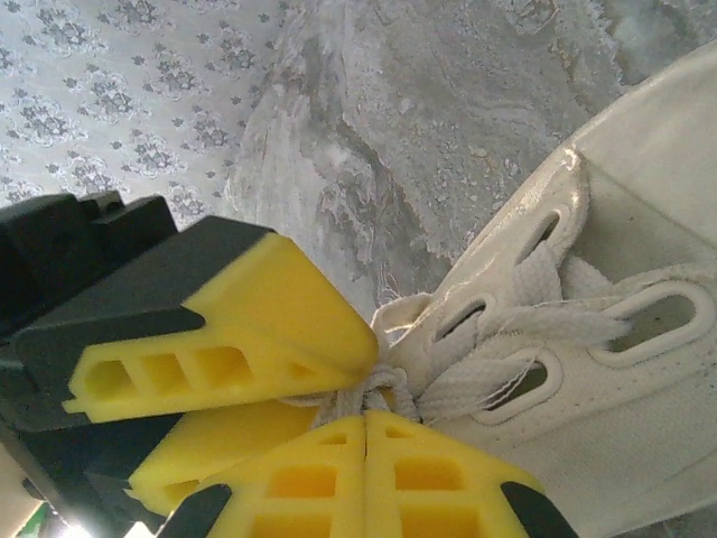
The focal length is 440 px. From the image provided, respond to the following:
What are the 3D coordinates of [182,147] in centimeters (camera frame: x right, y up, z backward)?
(-25.8, 17.7, -63.1)

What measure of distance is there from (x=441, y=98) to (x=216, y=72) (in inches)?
18.30

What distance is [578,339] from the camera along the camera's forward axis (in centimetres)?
9.2

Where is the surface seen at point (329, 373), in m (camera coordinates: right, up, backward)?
(-0.006, -0.021, -0.090)

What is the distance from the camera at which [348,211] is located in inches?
12.23

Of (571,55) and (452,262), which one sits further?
(452,262)

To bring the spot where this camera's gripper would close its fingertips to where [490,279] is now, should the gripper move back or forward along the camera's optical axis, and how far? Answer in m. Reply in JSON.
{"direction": "forward", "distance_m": 0.029}

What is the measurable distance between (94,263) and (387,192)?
7.30 inches

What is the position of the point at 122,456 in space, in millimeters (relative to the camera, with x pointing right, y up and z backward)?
(-61, -48, -112)

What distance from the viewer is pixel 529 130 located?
191 mm

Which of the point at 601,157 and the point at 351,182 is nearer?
the point at 601,157

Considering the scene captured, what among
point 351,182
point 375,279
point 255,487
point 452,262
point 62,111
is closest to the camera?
point 255,487

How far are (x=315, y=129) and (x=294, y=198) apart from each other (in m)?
0.065

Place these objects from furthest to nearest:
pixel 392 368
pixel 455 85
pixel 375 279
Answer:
pixel 375 279 → pixel 455 85 → pixel 392 368

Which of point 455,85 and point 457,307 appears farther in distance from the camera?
point 455,85

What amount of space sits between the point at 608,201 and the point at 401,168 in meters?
0.171

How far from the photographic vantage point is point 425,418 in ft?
0.360

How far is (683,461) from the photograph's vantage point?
0.084 metres

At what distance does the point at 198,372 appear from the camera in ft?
0.294

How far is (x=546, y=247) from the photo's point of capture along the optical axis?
0.364 feet

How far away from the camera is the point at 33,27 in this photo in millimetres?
506

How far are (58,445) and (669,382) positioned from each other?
14.1cm

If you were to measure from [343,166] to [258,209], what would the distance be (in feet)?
0.588

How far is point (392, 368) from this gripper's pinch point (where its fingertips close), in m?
0.032

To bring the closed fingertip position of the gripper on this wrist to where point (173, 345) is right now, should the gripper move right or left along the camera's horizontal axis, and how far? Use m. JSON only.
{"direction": "left", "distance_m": 0.038}

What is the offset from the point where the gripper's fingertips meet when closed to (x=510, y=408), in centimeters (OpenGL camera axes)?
(3.3, 0.4, -0.5)

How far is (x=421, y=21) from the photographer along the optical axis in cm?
28.1
